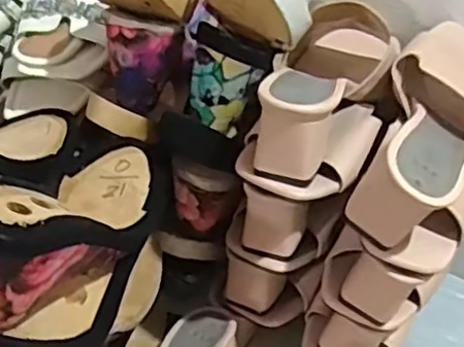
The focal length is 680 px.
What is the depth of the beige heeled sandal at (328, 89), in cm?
55.5
